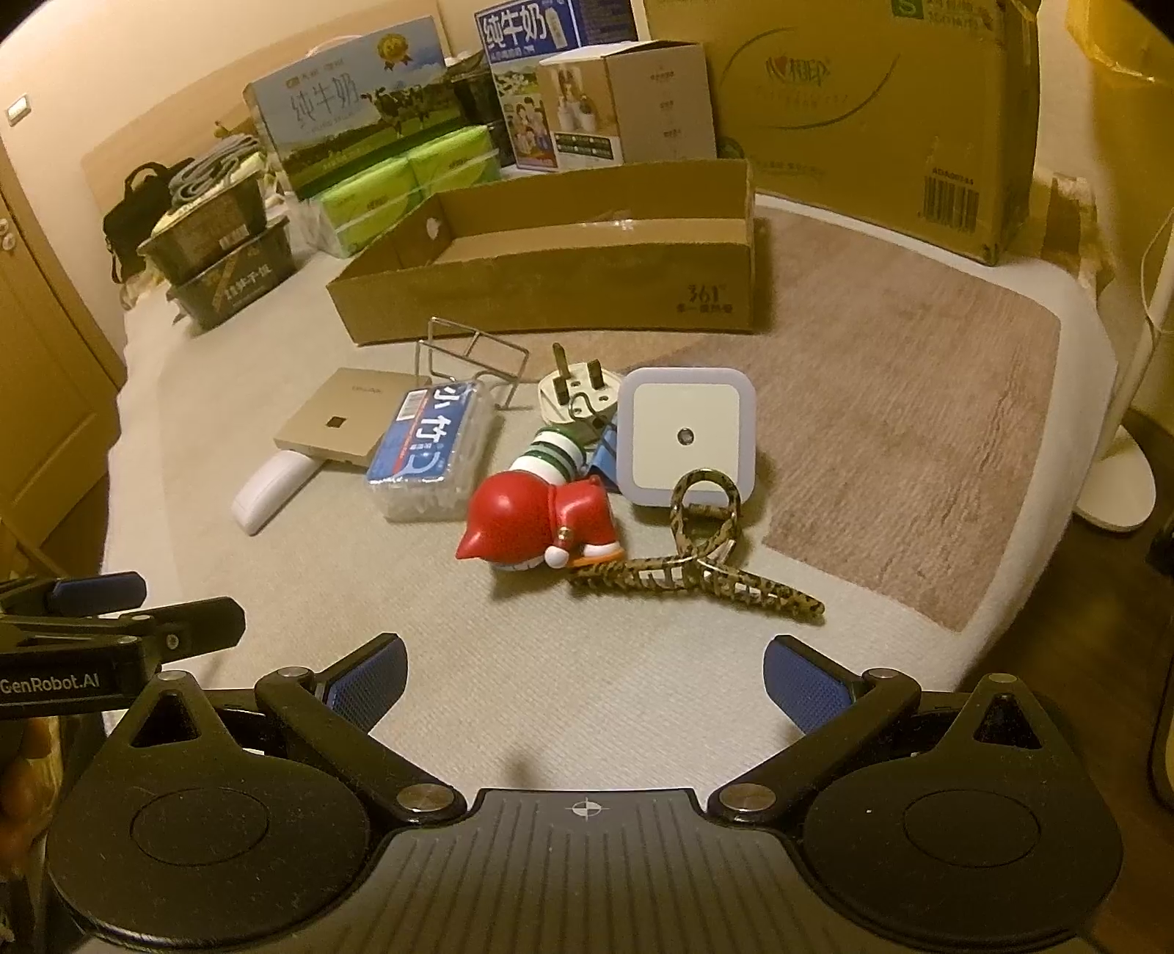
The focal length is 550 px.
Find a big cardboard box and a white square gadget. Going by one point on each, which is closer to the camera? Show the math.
Big cardboard box: at (617, 223), depth ≈ 50.3 cm
White square gadget: at (679, 419), depth ≈ 24.7 cm
Depths: 24.7 < 50.3
Answer: white square gadget
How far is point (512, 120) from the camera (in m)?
0.66
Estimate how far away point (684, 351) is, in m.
0.35
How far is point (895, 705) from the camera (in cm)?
7.4
